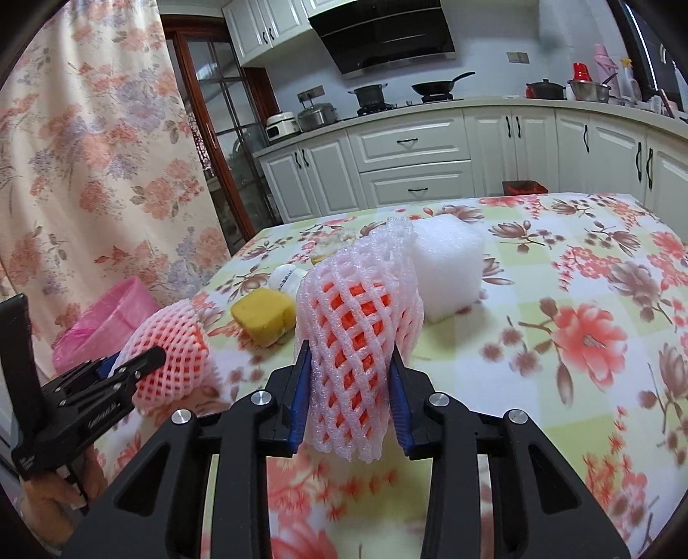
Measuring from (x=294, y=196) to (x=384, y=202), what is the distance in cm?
69.5

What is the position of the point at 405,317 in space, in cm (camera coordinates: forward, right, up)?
(12.5, 2.9, -1.6)

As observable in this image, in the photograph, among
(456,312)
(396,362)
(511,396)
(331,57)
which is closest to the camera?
(396,362)

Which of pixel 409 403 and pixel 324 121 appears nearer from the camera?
pixel 409 403

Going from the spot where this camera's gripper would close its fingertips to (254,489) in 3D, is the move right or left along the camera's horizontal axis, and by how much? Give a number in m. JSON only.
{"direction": "left", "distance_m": 0.021}

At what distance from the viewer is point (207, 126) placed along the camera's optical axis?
146.7 centimetres

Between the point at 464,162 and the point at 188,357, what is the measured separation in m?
1.624

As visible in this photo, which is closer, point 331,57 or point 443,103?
point 443,103

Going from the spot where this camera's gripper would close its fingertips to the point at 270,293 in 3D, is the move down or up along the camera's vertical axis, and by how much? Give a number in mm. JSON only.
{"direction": "up", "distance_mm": 27}

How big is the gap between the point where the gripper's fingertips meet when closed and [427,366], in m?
0.075

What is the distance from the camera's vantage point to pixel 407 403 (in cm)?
7.6

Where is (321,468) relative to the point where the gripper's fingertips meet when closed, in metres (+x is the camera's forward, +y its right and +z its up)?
(0.004, -0.016, -0.076)

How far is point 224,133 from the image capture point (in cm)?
172.3

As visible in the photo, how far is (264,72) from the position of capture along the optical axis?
5.863ft

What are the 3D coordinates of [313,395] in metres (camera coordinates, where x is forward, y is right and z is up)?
(0.108, -0.014, -0.048)

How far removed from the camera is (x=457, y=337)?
0.186 metres

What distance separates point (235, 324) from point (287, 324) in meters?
0.090

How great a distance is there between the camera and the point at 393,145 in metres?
1.447

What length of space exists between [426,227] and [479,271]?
55 millimetres

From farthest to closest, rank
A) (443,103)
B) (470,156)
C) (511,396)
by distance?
(470,156) > (443,103) > (511,396)

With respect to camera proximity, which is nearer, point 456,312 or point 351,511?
point 351,511

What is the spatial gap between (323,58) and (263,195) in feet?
4.342

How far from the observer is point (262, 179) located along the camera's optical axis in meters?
2.082

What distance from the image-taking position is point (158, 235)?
0.538 m

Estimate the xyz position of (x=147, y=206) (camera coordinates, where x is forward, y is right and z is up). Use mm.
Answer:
(510, -498, 196)

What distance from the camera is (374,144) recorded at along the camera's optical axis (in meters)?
1.481

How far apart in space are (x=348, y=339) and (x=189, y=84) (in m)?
2.157
